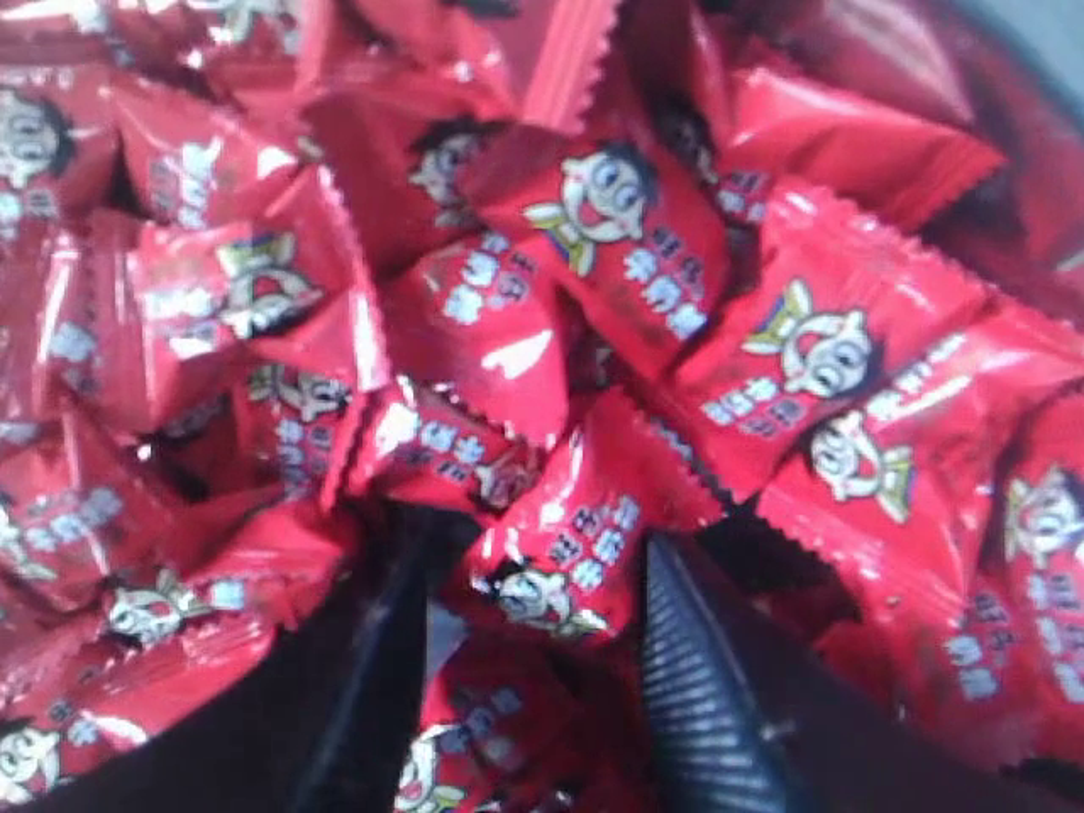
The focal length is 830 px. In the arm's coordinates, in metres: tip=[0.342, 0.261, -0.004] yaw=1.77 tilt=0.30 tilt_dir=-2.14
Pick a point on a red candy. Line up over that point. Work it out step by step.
Red candy: pixel (852, 300)
Spot straight below the gripper: (535, 593)
Error right in the picture ~ 0.039 m
Error up in the picture ~ 0.044 m
Picture right, in the arm's axes = (cos(yaw), sin(yaw)) = (cos(1.77), sin(1.77)) = (-0.198, 0.980)
Picture up, in the arm's axes = (-sin(yaw), cos(yaw)) = (-0.980, -0.198)
Move = error right * picture right + error up * picture up = 0.039 * (-0.198, 0.980) + 0.044 * (-0.980, -0.198) = (-0.051, 0.030) m
Goal = tip + move = (0.342, 0.261) + (-0.051, 0.030) = (0.291, 0.291) m
Length of the move = sqrt((-0.051)**2 + 0.030**2) = 0.059 m
Lined up already (within 0.02 m)? 0.059 >= 0.02, so no
